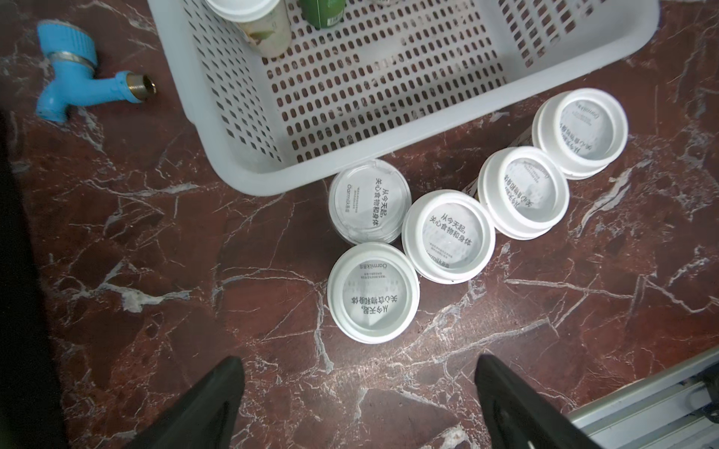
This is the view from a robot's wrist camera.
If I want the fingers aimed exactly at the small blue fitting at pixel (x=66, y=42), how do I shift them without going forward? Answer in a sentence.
I'd say 27.9 centimetres left and 12.4 centimetres up.
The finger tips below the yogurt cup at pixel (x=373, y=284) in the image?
Yes.
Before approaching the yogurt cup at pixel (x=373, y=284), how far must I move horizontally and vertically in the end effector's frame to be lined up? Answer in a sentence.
The gripper should go 1.1 centimetres right and 4.1 centimetres down.
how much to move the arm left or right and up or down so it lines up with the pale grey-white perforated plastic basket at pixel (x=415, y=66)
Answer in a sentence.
Jog 6.4 centimetres right and 10.7 centimetres up.
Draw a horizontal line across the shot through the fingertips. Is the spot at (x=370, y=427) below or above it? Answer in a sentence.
The spot at (x=370, y=427) appears below the fingertips in the shot.
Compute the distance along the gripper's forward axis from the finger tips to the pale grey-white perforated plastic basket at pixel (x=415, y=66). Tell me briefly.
26.5 centimetres in the pointing direction.
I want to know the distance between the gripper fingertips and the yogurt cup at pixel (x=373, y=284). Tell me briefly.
10.2 centimetres in a straight line.
